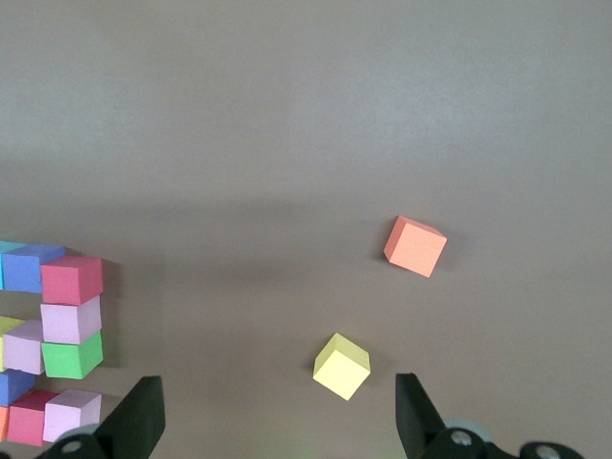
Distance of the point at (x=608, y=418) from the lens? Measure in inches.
24.2 in
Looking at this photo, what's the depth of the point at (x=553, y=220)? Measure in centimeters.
56.3 cm
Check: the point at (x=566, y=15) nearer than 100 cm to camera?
Yes
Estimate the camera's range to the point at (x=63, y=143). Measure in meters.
0.604 m
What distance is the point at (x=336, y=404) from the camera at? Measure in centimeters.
65.1 cm
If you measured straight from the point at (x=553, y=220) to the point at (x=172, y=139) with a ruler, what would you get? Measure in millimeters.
567 mm
